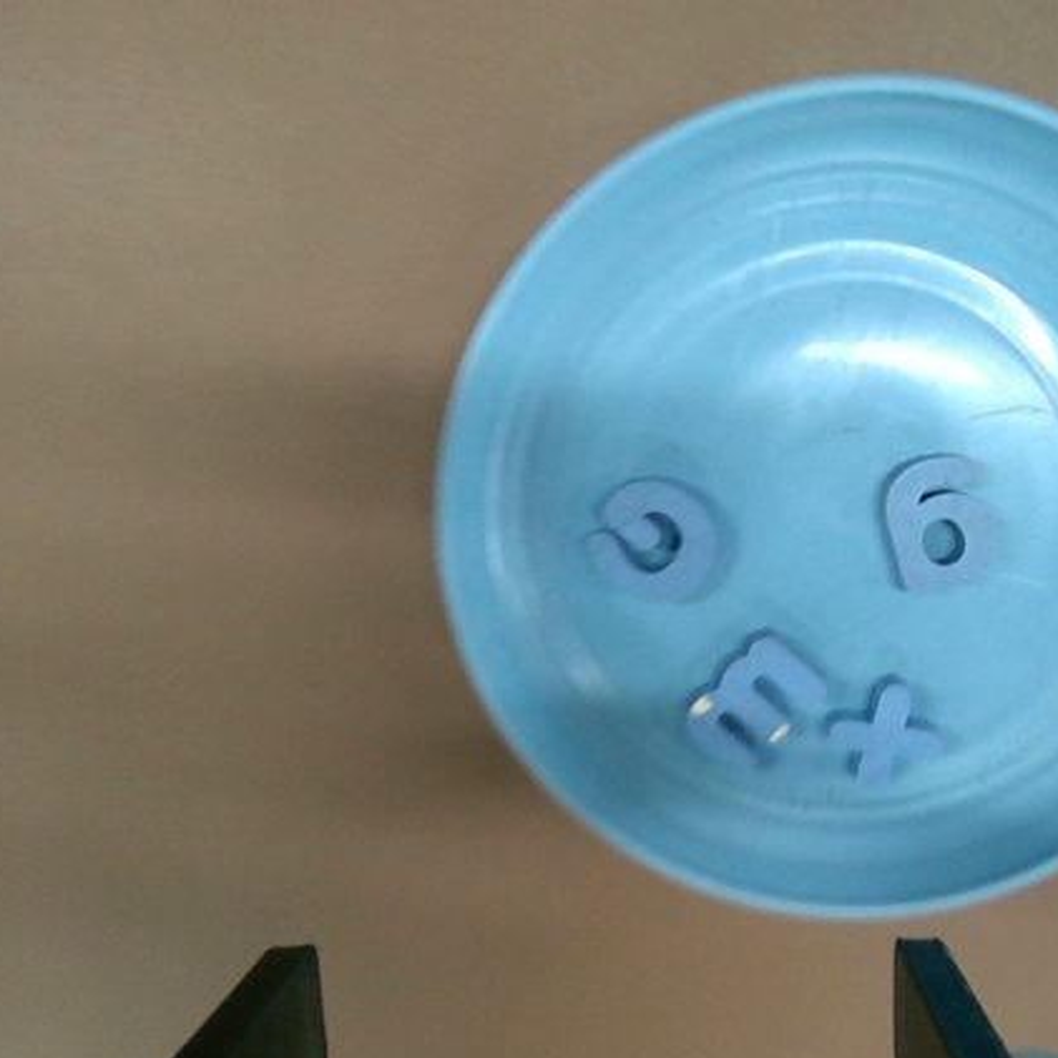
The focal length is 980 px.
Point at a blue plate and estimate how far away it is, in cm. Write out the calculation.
Location: (870, 488)
Edges: (868, 79), (868, 916)
Size in pixels = 916 - 79 = 837 px
Real size ≈ 19.6 cm
Depth = focal length × real size / size in pixels = 980 × 19.6 / 837 = 22.9 cm
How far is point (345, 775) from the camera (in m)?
0.28
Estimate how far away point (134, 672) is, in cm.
28.2
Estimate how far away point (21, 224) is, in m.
0.25
